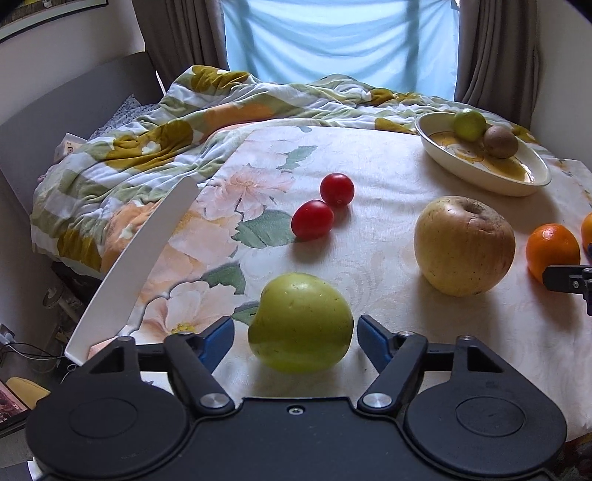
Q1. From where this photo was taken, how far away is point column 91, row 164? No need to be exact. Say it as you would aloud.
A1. Six hundred thirty-one millimetres

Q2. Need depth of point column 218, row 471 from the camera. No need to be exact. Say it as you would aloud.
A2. Thirty-nine millimetres

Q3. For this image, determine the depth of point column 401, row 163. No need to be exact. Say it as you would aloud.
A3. Two hundred eighty-six millimetres

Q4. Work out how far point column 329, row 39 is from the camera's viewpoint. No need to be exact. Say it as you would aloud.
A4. One thousand one hundred six millimetres

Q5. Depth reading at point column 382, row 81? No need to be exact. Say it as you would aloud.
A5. One thousand two hundred twenty millimetres

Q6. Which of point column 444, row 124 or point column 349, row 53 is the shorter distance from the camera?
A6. Point column 444, row 124

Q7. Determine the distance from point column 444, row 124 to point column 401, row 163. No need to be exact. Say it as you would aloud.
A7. One hundred thirty-five millimetres

